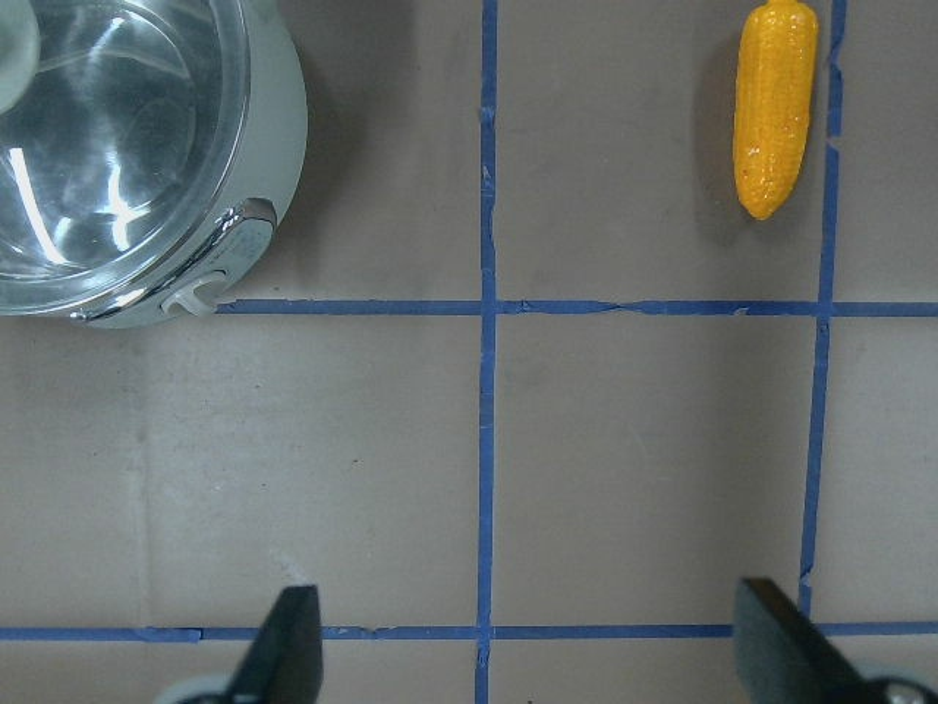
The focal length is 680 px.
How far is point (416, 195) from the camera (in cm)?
46.1
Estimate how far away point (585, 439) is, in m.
0.482
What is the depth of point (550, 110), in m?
0.456
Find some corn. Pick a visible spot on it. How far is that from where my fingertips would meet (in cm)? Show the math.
Where the fingertips would meet: at (523, 602), depth ≈ 16.0 cm
Corn: at (780, 33), depth ≈ 42.0 cm
Forward = object depth - fingertip depth = 42.0 - 16.0 = 26.0 cm
Right of the fingertips ≈ 17.7 cm
Down from the fingertips ≈ -25.6 cm
Distance = √(forward² + right² + down²) = √(26.0² + 17.7² + (-25.6)²) = 40.6 cm
